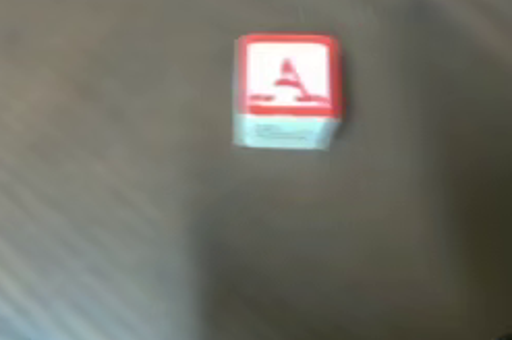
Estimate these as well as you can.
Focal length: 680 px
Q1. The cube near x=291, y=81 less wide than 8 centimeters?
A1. yes

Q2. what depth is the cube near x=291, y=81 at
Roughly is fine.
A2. 22 centimeters

